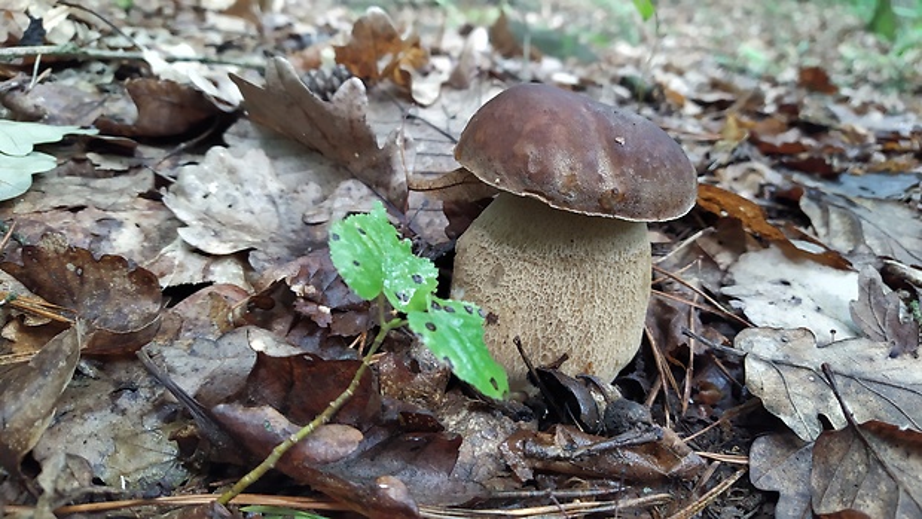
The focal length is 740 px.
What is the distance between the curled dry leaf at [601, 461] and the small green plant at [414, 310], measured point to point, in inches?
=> Roughly 3 inches
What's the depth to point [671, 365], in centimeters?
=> Roughly 32 centimeters
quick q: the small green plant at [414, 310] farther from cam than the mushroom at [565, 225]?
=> No
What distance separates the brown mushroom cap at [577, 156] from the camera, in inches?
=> Roughly 10 inches
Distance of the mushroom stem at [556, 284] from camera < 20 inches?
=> Yes
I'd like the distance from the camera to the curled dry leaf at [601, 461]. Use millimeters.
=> Roughly 245 millimeters
